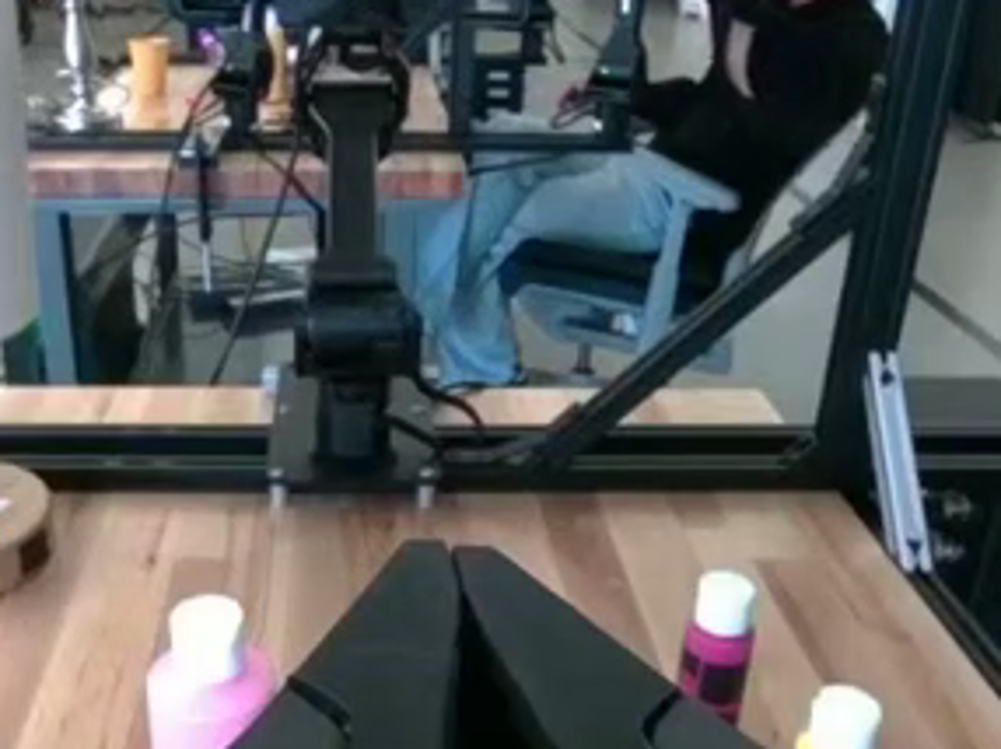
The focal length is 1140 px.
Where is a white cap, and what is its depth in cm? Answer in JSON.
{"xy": [204, 617], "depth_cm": 42.2}
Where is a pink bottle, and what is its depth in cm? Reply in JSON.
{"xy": [215, 684], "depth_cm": 41.9}
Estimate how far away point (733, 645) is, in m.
0.547
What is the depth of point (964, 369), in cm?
291.3
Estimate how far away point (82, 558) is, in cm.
74.9
